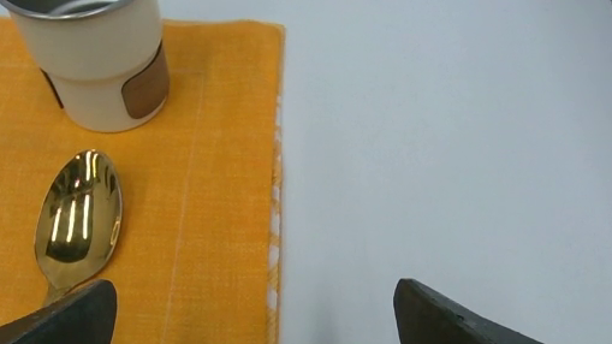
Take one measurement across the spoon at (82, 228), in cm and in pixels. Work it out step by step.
Real size ≈ 3.9 cm
Edge pixels: (37, 221), (118, 235)
Size in the image = √((118 - 37)² + (235 - 221)²) = 82 px
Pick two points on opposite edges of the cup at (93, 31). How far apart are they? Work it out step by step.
Real size ≈ 6.6 cm
Edge pixels: (25, 39), (162, 24)
Size in the image = √((162 - 25)² + (39 - 24)²) = 138 px
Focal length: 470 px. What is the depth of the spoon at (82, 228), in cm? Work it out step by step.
Distance = focal length · real size / size in the image = 470 · 3.9 / 82 = 22.4 cm
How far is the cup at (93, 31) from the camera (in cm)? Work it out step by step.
Distance = focal length · real size / size in the image = 470 · 6.6 / 138 = 22.5 cm
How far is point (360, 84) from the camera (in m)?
0.305
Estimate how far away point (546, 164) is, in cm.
27.4
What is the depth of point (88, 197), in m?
0.222
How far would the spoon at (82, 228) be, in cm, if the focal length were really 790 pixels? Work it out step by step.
Distance = focal length · real size / size in the image = 790 · 3.9 / 82 = 37.6 cm
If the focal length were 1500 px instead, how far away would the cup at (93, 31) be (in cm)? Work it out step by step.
Distance = focal length · real size / size in the image = 1500 · 6.6 / 138 = 71.7 cm
